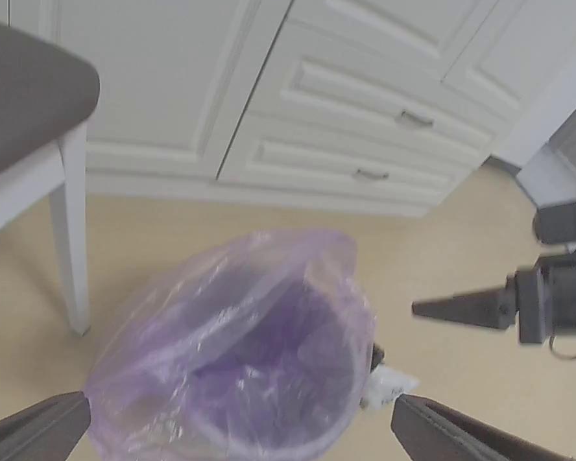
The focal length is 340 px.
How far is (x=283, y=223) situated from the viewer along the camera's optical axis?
2.807 feet

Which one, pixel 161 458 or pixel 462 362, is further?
pixel 462 362

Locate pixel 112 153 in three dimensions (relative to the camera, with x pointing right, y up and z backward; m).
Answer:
(-0.324, 0.147, -0.564)

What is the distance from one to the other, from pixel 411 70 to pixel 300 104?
24.1cm

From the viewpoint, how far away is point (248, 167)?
28.05 inches

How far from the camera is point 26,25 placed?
332mm

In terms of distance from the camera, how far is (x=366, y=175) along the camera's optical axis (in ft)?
2.847

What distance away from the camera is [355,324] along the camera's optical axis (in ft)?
1.322

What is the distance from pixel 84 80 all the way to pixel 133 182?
49.5cm

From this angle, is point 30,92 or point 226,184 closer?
point 30,92

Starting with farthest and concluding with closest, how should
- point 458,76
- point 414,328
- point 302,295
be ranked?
point 414,328, point 458,76, point 302,295

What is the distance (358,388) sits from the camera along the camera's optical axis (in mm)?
358

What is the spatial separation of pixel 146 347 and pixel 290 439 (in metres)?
0.165

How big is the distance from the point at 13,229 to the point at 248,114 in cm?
50.1

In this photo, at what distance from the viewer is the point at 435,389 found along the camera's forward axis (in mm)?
722

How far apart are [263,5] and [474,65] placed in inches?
19.88

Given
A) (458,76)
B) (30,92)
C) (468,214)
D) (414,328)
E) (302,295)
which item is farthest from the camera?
(468,214)

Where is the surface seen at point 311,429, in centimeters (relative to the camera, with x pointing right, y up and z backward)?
(2.8, -19.8, -30.7)

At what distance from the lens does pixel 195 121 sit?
0.577m

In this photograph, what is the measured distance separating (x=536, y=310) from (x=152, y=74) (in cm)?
55.5

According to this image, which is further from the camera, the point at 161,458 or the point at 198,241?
the point at 198,241

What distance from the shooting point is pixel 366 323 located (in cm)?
40.4

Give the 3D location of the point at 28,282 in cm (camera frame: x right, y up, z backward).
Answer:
(-43.8, -8.9, -46.5)
